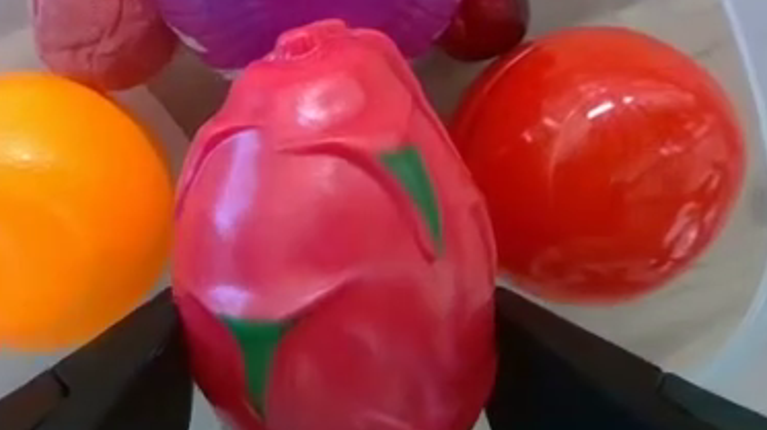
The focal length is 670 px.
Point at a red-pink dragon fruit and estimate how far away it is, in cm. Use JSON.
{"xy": [332, 241], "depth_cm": 8.2}
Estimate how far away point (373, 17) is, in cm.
10.2
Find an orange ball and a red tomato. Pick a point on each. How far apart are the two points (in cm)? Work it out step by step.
Orange ball: pixel (25, 210), depth ≈ 10.6 cm
Red tomato: pixel (607, 157), depth ≈ 10.8 cm
Gap across the image ≈ 9.4 cm
Depth gap = 10.8 - 10.6 = 0.2 cm
Straight-line distance = sqrt(gap across the image^2 + depth gap^2) = sqrt(9.4^2 + 0.2^2) = 9.4 cm
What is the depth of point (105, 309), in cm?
11.5
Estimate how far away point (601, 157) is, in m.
0.108
